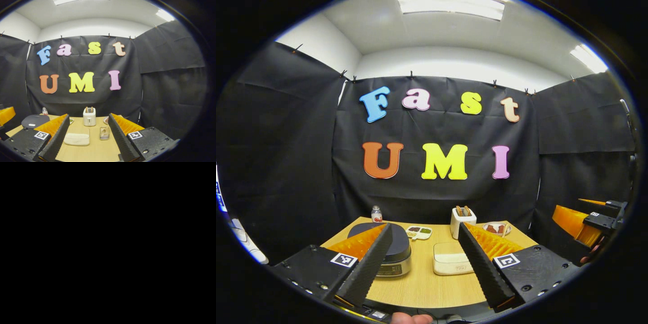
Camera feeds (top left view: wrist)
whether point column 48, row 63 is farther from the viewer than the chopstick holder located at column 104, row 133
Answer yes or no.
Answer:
yes
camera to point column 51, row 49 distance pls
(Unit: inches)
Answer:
about 38.0 inches
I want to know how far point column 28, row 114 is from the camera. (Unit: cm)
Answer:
about 62.1 centimetres
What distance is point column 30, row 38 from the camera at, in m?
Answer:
about 0.806 metres
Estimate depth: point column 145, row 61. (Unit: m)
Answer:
about 1.143 metres
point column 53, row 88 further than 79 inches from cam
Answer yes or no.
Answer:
no
